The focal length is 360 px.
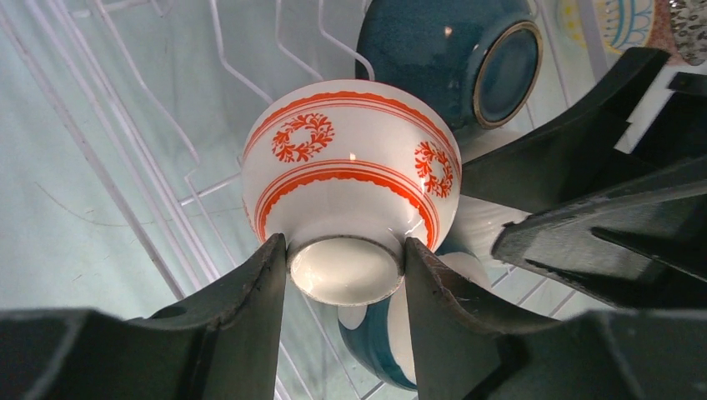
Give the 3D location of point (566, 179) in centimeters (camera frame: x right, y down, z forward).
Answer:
(11.1, -1.1, 18.8)

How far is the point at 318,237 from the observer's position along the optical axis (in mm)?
133

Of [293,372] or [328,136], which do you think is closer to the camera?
[328,136]

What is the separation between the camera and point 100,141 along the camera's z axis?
210 millimetres

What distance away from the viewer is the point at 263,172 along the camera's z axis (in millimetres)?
148

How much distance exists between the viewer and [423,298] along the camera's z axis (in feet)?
0.33

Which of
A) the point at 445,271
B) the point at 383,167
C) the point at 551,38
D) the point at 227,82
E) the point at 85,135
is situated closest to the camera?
the point at 445,271

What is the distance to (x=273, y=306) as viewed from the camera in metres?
0.10

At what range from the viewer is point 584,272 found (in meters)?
0.14

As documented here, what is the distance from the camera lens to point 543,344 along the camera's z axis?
0.142ft

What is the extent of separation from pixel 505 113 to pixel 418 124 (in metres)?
0.10

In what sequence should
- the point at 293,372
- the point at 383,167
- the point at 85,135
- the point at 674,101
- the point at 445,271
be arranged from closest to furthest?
1. the point at 445,271
2. the point at 383,167
3. the point at 674,101
4. the point at 85,135
5. the point at 293,372

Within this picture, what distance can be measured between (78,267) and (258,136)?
147 millimetres

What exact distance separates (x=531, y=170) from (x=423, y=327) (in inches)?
4.80

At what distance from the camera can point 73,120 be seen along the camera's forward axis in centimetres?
20.4

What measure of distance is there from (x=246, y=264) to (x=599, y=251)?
0.13m

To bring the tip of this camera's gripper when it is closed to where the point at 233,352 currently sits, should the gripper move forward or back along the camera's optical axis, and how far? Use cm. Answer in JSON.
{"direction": "back", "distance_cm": 8.2}

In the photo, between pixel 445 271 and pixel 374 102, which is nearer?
pixel 445 271

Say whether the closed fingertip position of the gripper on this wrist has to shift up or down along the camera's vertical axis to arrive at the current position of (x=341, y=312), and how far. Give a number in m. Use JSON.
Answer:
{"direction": "down", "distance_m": 0.060}

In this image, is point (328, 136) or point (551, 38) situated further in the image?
point (551, 38)

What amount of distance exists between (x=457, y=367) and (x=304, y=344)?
226 millimetres

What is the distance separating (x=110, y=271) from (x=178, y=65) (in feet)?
0.44

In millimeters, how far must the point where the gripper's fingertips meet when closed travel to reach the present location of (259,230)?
42

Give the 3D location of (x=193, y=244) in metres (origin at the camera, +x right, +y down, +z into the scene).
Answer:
(-0.106, 0.029, 0.235)

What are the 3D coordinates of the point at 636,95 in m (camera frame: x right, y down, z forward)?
(0.139, -0.052, 0.176)

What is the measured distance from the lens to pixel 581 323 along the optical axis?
0.04m

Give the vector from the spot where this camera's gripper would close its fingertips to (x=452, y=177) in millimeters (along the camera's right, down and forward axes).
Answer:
(45, -28, 11)
